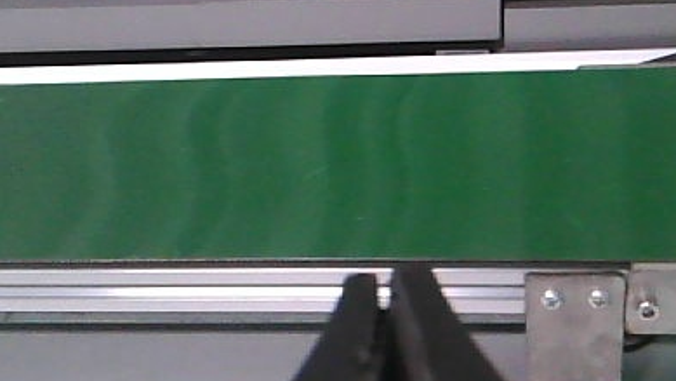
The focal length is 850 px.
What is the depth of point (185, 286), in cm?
31.0
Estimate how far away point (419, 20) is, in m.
0.611
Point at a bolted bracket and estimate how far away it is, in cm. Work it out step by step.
Pixel: (572, 307)
Edge pixels: (529, 347), (622, 347)
Size in the image = 622 − 529 = 93 px
Real size ≈ 3.3 cm
Distance from the camera = focal length × real size ÷ size in the image = 850 × 3.3 ÷ 93 = 30.2 cm
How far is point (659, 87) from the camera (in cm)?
40.2
